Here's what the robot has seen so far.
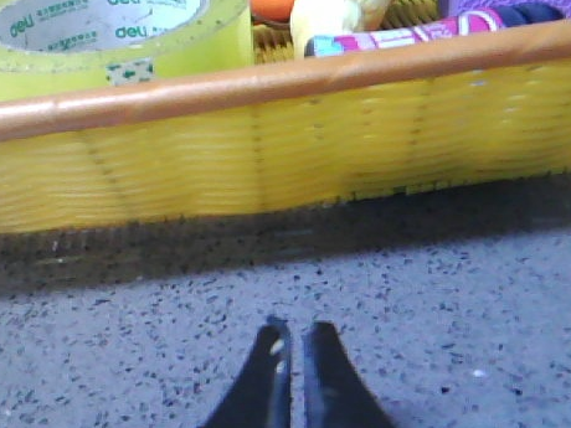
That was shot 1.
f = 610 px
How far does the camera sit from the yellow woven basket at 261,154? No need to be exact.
17 cm

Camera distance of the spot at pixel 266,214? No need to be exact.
21 cm

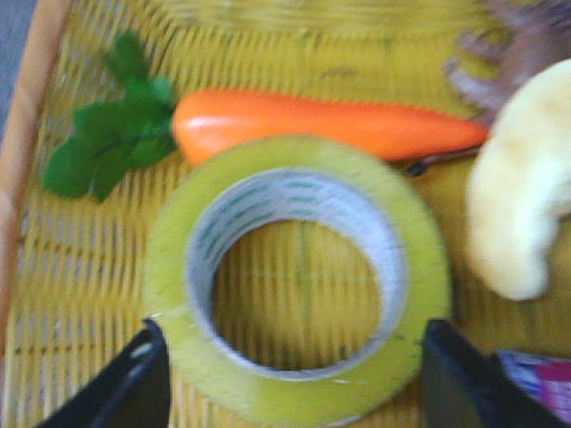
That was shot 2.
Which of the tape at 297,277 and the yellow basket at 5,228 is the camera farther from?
The tape

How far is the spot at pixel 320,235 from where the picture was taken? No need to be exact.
29 cm

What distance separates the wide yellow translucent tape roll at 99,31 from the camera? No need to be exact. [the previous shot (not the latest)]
27 cm

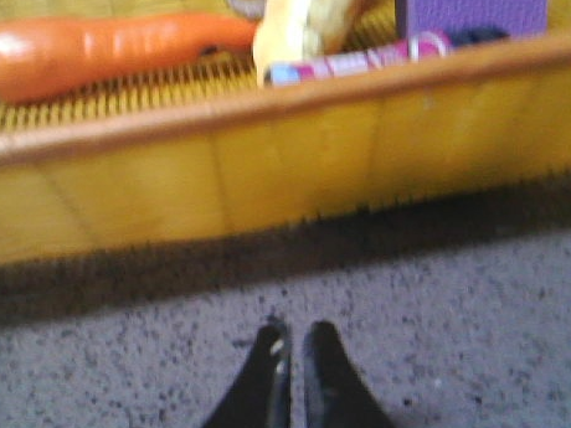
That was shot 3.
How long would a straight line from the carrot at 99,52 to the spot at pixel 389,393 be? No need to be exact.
22 cm

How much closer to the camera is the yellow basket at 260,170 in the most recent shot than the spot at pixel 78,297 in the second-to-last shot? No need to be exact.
8 cm

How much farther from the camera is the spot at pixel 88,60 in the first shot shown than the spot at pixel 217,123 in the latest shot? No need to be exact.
4 cm

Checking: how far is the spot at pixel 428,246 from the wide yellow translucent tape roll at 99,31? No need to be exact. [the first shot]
17 cm

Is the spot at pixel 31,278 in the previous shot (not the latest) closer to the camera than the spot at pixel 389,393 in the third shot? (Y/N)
N

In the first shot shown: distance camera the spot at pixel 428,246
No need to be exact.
19 cm

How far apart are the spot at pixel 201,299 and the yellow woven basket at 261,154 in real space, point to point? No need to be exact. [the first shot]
5 cm

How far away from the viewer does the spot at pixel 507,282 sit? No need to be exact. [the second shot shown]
26 cm

